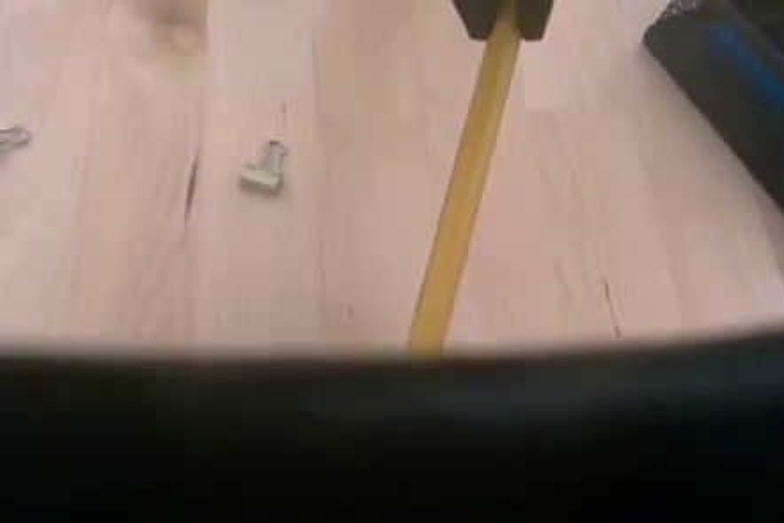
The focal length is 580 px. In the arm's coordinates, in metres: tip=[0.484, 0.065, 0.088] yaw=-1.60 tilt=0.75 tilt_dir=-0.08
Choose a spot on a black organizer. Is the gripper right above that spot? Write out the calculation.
Black organizer: pixel (777, 62)
Spot straight below the gripper: (342, 473)
Offset right in the picture ≈ 0.182 m
Offset up in the picture ≈ 0.163 m
Picture right, in the arm's axes = (cos(yaw), sin(yaw)) = (cos(-1.60), sin(-1.60)) = (-0.029, -1.000)
Picture up, in the arm's axes = (-sin(yaw), cos(yaw)) = (1.000, -0.029)
Move = offset right · picture right + offset up · picture up = 0.182 · (-0.029, -1.000) + 0.163 · (1.000, -0.029) = (0.158, -0.187) m
Goal = tip + move = (0.484, 0.065) + (0.158, -0.187) = (0.642, -0.122) m
Length of the move = √(0.158² + (-0.187)²) = 0.245 m
Lined up (within 0.02 m)? 0.245 ≥ 0.02, so no
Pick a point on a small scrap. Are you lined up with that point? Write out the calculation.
Small scrap: pixel (261, 179)
Spot straight below the gripper: (342, 473)
Offset right in the picture ≈ -0.031 m
Offset up in the picture ≈ 0.113 m
Picture right, in the arm's axes = (cos(yaw), sin(yaw)) = (cos(-1.60), sin(-1.60)) = (-0.029, -1.000)
Picture up, in the arm's axes = (-sin(yaw), cos(yaw)) = (1.000, -0.029)
Move = offset right · picture right + offset up · picture up = -0.031 · (-0.029, -1.000) + 0.113 · (1.000, -0.029) = (0.114, 0.028) m
Goal = tip + move = (0.484, 0.065) + (0.114, 0.028) = (0.598, 0.093) m
Length of the move = √(0.114² + 0.028²) = 0.117 m
Lined up (within 0.02 m)? 0.117 ≥ 0.02, so no
